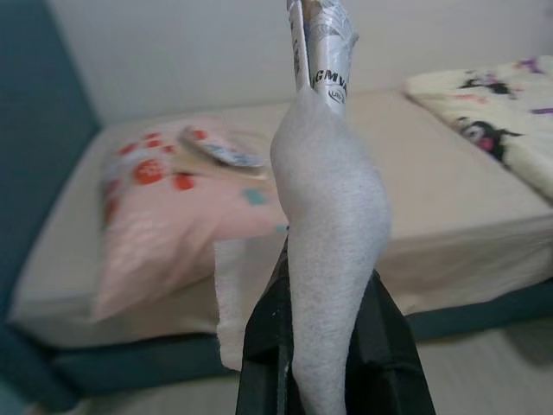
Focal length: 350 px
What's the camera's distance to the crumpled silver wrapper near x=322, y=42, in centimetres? 11.3
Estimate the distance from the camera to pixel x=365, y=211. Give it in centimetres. 6.4
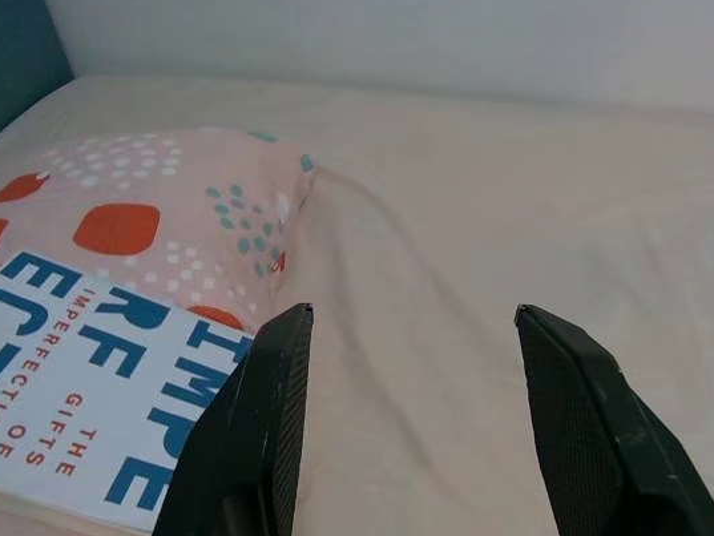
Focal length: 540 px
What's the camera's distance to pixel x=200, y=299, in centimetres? 37.9
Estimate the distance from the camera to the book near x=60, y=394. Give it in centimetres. 28.7
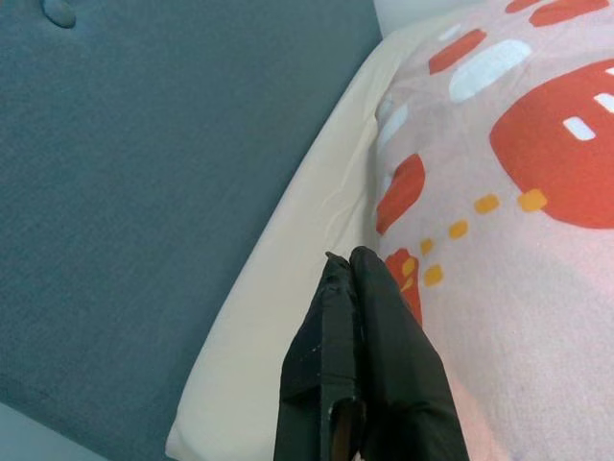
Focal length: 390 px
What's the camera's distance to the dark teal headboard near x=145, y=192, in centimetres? 35.6
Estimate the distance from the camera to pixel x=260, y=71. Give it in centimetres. 48.6
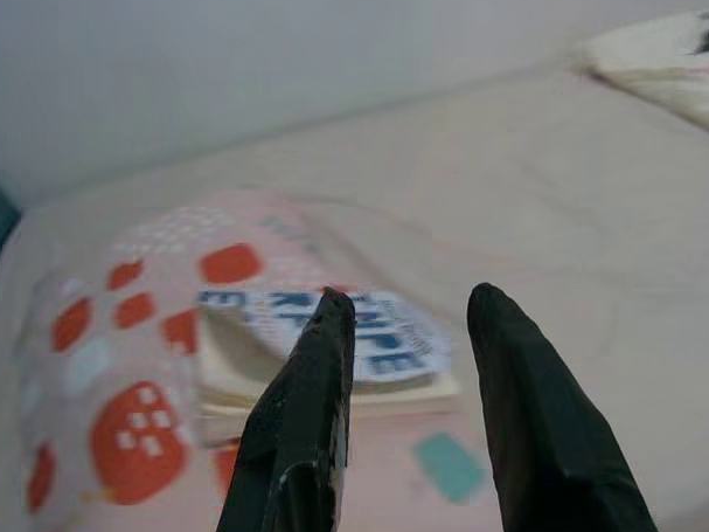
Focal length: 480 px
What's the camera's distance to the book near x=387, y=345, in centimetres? 38.6
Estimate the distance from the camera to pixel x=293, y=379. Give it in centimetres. 7.4
